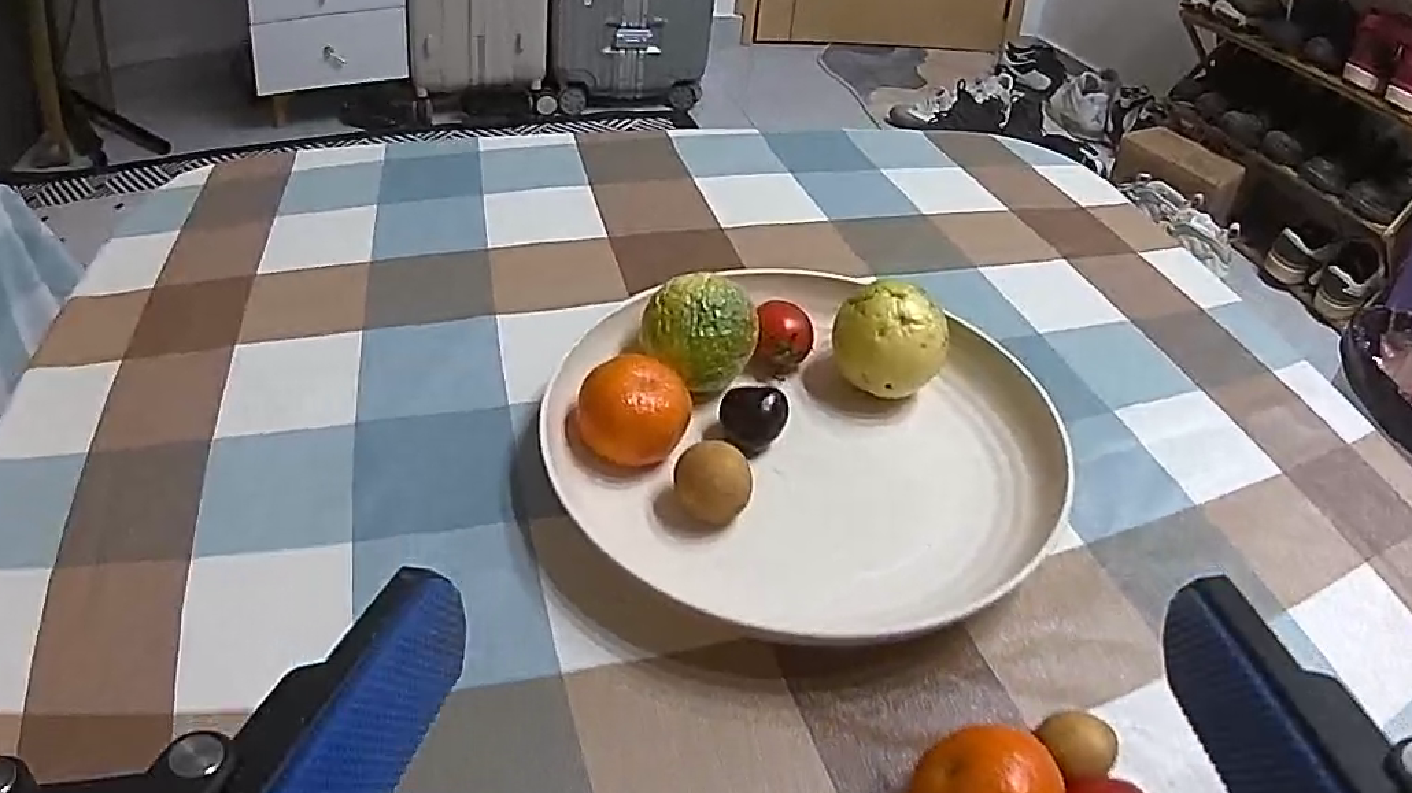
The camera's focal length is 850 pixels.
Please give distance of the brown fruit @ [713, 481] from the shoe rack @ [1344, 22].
I get 174.6 cm.
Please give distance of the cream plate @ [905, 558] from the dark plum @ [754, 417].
I get 7.7 cm.
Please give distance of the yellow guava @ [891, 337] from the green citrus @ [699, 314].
I get 7.6 cm.
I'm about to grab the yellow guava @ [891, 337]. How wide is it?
It's about 4.9 cm across.
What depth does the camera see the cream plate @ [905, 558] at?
The cream plate @ [905, 558] sits about 29.1 cm away.
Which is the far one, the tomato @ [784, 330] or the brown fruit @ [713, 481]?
The tomato is farther.
